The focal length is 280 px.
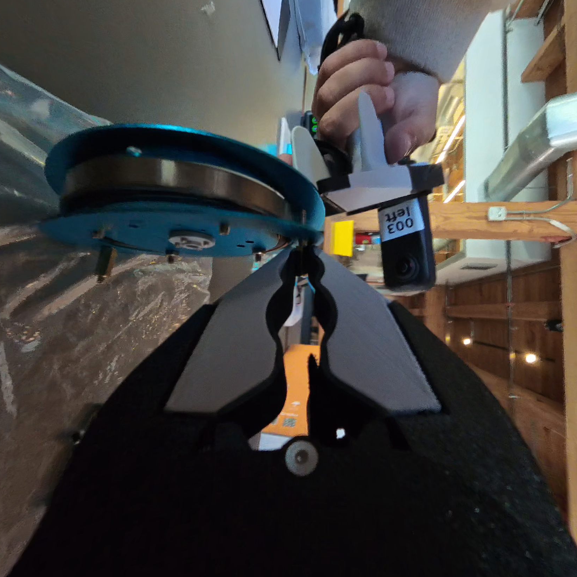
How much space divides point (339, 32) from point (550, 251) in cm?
484.5

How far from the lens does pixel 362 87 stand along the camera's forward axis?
0.587 feet

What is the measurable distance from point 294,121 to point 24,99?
0.529m

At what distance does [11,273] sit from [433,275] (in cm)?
26.3

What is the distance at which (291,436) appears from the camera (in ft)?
1.174

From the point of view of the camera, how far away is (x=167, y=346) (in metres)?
0.082

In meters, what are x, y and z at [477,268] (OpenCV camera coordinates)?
(3.142, -0.341, 4.477)

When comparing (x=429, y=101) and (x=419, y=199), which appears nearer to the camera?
(x=429, y=101)

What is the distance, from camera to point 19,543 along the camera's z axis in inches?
5.21

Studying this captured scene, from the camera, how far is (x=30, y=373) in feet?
0.428

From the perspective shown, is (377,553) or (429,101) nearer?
(377,553)

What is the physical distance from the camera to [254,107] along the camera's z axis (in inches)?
13.97

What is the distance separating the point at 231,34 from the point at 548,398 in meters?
5.053

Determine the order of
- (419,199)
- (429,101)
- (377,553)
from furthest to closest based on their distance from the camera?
(419,199), (429,101), (377,553)

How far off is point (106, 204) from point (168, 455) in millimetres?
73

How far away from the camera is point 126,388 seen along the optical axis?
0.235 ft

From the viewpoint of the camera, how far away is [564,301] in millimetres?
2458

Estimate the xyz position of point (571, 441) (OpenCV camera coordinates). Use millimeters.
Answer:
(2451, 1308, 2341)

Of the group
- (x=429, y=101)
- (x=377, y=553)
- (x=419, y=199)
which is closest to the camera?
(x=377, y=553)

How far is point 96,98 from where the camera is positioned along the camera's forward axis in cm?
14.9

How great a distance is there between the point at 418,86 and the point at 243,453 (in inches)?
9.83

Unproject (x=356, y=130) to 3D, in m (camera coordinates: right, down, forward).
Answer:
(0.048, -0.109, 0.188)

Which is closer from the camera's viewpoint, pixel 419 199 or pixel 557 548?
pixel 557 548
